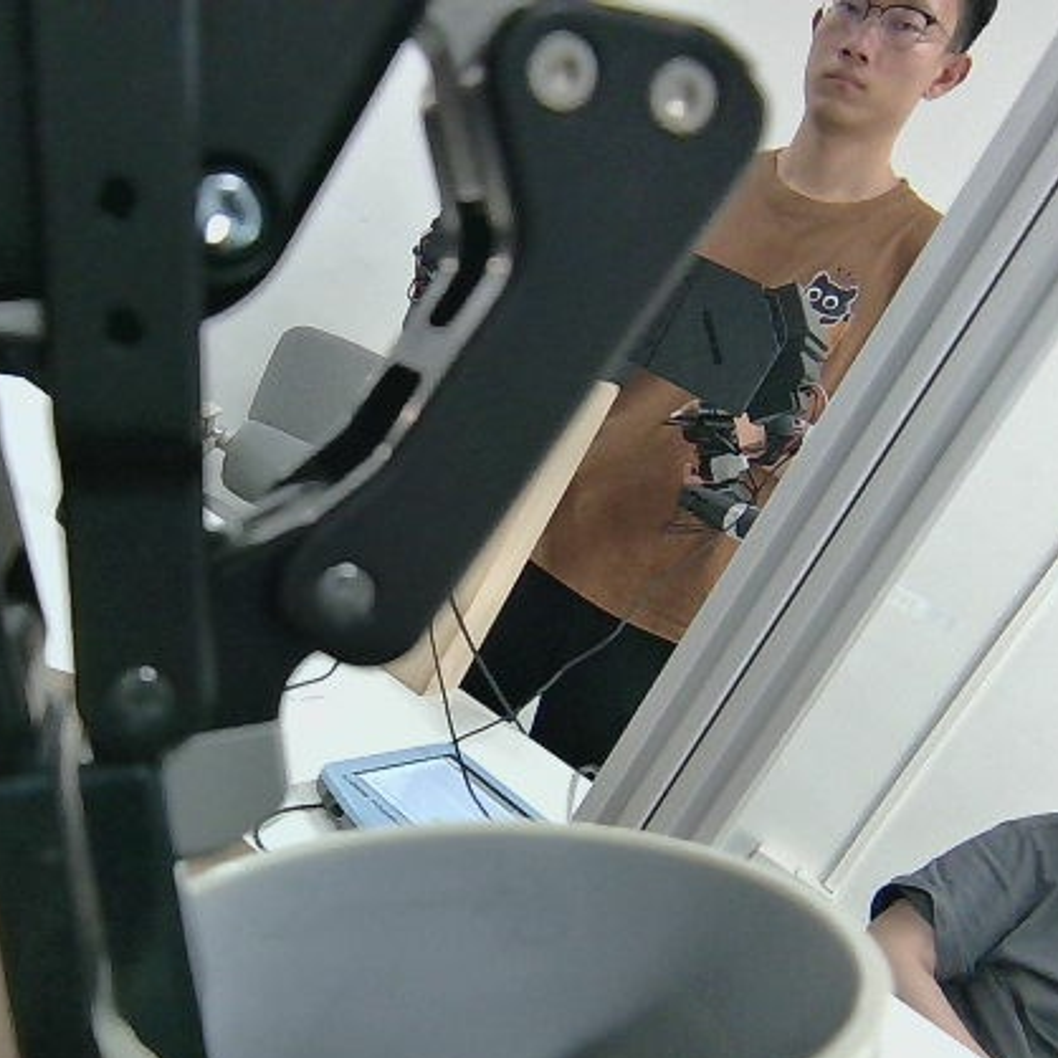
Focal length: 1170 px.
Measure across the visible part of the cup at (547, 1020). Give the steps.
True size ≈ 7.8 cm
Edges: (97, 1020), (882, 1020)
Size in the image = 882 - 97 = 785 px
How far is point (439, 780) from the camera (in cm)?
107.8
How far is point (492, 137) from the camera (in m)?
0.098
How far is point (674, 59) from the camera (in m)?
0.096
